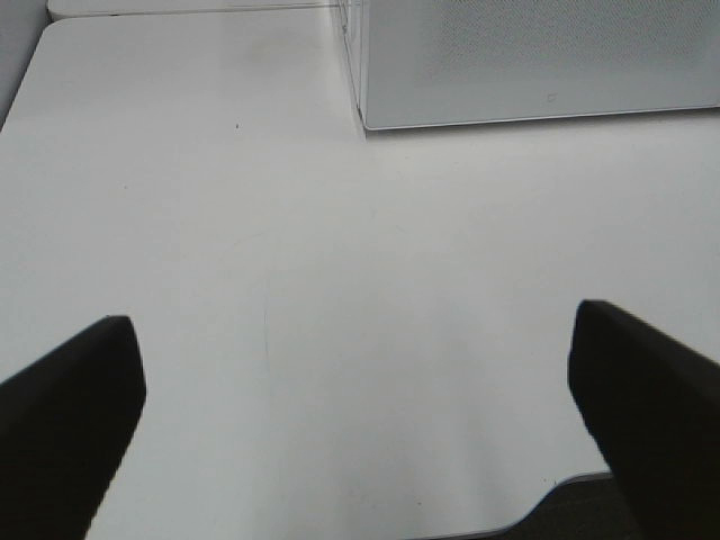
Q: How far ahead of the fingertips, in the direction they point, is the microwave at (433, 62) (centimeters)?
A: Roughly 40 centimeters ahead of the tips.
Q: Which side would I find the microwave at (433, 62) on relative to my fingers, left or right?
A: Right!
